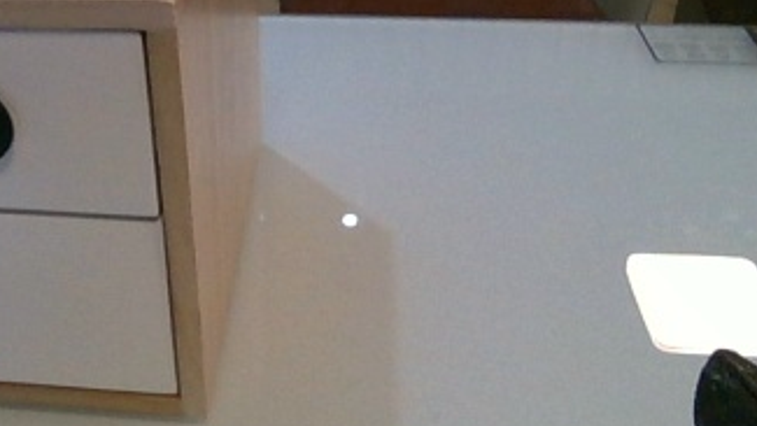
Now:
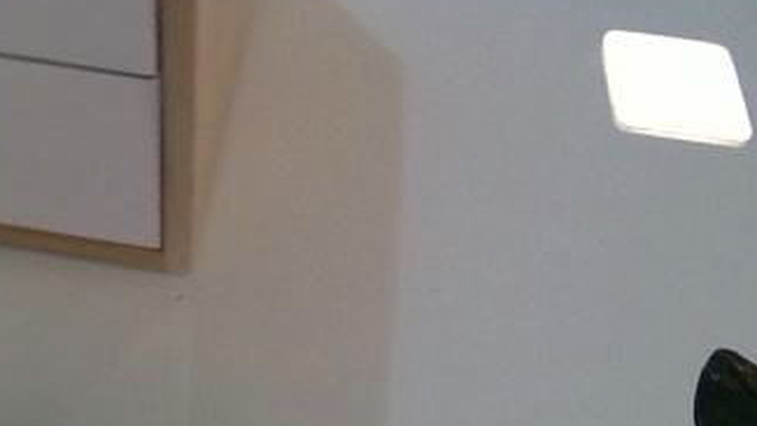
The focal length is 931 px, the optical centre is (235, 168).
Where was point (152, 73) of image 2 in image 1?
[156, 214]
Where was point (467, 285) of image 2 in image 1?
[467, 414]
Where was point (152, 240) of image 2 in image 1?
[169, 386]
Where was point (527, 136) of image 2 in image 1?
[510, 284]
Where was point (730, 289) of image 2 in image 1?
hidden
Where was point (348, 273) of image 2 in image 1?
[354, 412]
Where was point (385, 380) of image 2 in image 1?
out of view
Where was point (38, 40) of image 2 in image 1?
[59, 193]
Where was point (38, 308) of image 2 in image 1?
out of view
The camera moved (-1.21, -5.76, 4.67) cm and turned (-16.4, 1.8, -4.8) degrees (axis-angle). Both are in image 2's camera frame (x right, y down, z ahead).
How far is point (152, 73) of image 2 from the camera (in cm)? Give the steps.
In image 1: (156, 214)
Lens distortion: small
With the camera's turn undone = (156, 214) rotated by (16.4, -1.8, 4.8) degrees = (131, -65)
Parallax in y = -65 - 73 = -138 px
Pixels from centre = -65 - 168 = -233 px
Depth = (focal length × move down - pixels from centre × move ahead) / parallax = (931 × (-5.76) - (-233) × 4.67) / (-138) = (-5362.56 - (-1088.11)) / (-138) = -4274.45 / (-138) = 31.0 cm
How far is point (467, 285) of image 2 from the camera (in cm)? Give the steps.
In image 1: (467, 414)
Lens distortion: small
With the camera's turn undone = (467, 414) rotated by (16.4, -1.8, 4.8) degrees = (419, 158)
Parallax in y = 158 - 285 = -127 px
Pixels from centre = 158 - 168 = -10 px
Depth = (focal length × move down - pixels from centre × move ahead) / parallax = (931 × (-5.76) - (-10) × 4.67) / (-127) = (-5362.56 - (-46.7)) / (-127) = -5315.86 / (-127) = 41.9 cm
